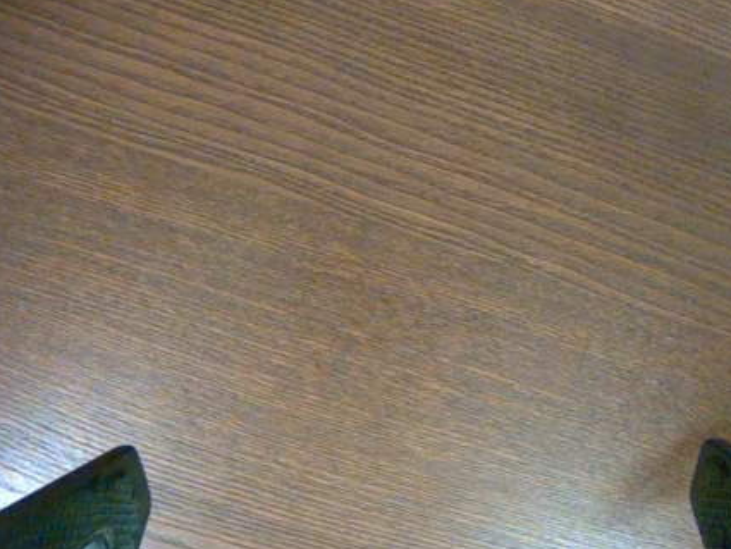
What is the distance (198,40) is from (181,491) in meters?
0.179

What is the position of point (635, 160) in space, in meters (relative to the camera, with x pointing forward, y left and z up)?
(0.210, -0.107, 0.045)

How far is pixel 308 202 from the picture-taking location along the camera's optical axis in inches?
8.74

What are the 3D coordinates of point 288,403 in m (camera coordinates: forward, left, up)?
(0.228, 0.030, -0.052)

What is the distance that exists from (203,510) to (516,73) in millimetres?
215

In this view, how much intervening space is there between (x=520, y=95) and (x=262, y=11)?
0.342 feet

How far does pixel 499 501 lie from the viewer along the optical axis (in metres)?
0.224

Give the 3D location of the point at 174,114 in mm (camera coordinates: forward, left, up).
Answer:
(224, 73, 62)

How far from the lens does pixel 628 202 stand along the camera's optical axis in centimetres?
21.2

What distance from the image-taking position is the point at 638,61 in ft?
0.682

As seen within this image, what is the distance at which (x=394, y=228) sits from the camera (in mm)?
220

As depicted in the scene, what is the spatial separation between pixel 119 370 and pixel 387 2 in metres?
0.179

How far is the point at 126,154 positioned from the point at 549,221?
0.548 ft

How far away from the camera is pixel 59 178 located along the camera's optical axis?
0.230m

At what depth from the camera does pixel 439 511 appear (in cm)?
22.7

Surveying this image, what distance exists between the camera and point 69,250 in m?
0.231

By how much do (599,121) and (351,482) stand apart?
17.5 centimetres

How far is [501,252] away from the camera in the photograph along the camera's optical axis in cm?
21.7
